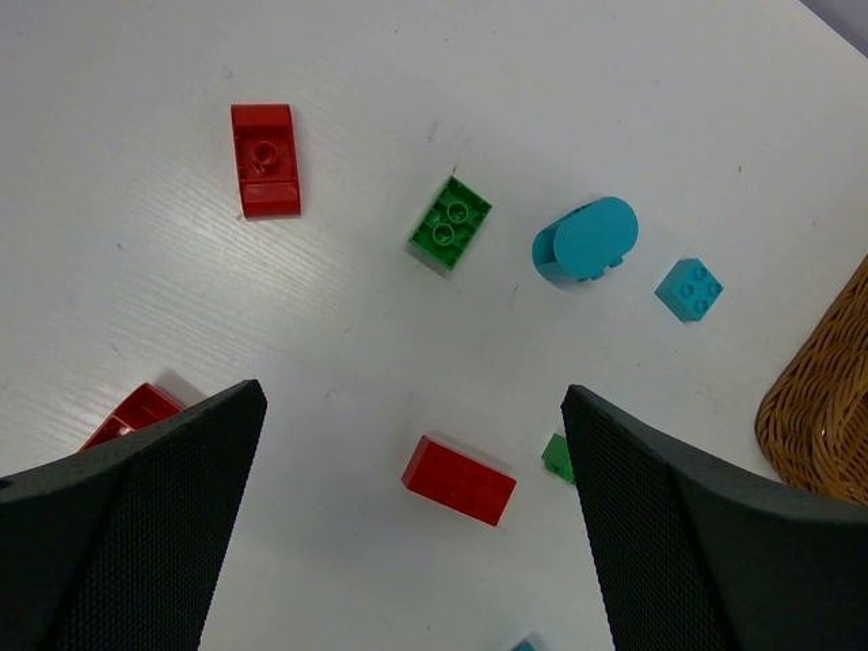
Query: Working up from the photo's lower edge, would the red brick at 460,480 be met sooner than the small teal brick at 691,286?
Result: yes
Query: Going to the red brick at 460,480 after the small teal brick at 691,286, would the gripper head right or left?
Result: left
Query: If the robot clears objects from right to left in the image, which does it pick first, the red brick at 460,480 or the small teal brick at 691,286?
Result: the small teal brick
